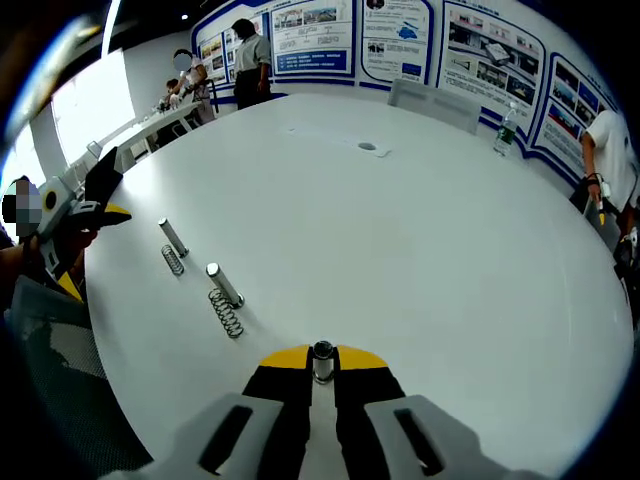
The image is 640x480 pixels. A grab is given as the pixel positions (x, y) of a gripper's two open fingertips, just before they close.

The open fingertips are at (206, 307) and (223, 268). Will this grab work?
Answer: Yes

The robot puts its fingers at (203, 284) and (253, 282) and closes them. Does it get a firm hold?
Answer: Yes

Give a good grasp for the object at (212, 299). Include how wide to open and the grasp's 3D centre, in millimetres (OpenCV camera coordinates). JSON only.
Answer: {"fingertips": [[213, 310], [233, 268]], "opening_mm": 44, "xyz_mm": [-86, 35, 164]}

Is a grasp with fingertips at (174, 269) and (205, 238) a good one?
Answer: No

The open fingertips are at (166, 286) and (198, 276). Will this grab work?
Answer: No

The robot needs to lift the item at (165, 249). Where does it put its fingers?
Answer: [[160, 249], [185, 226]]

